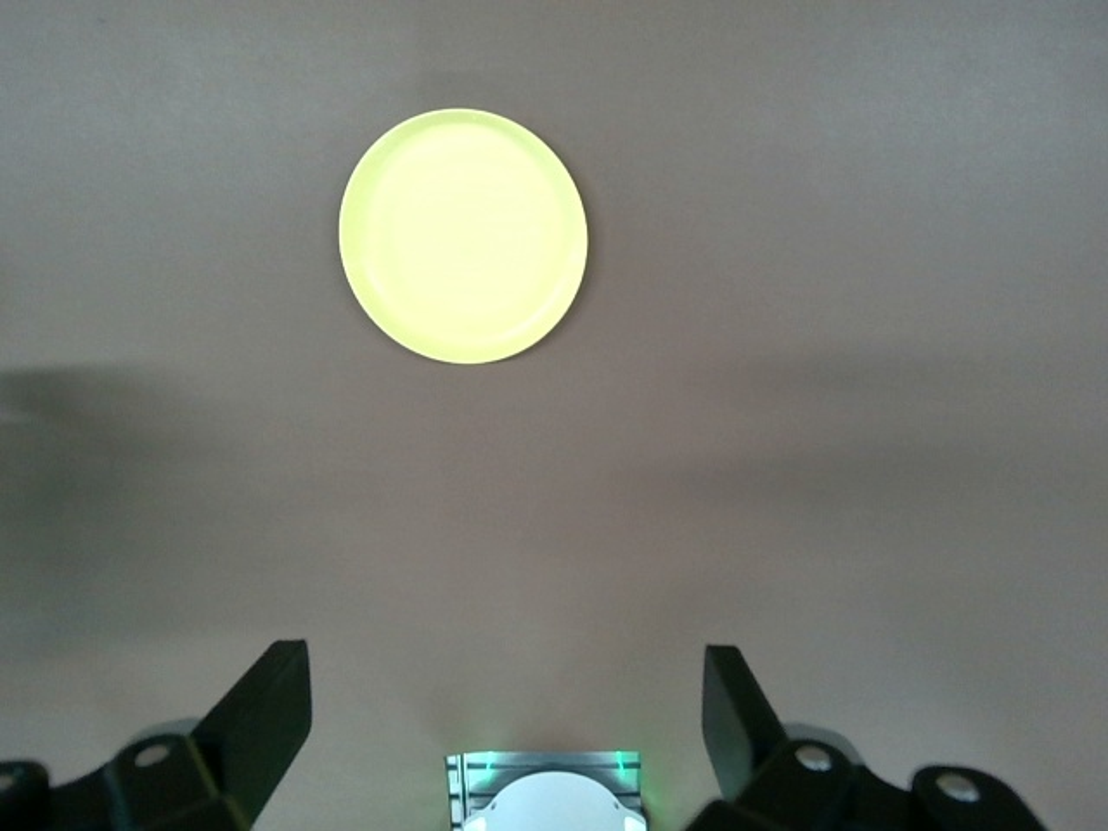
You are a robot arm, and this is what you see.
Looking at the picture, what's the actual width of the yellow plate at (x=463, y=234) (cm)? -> 18.4 centimetres.
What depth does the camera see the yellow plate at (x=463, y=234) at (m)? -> 0.510 metres.
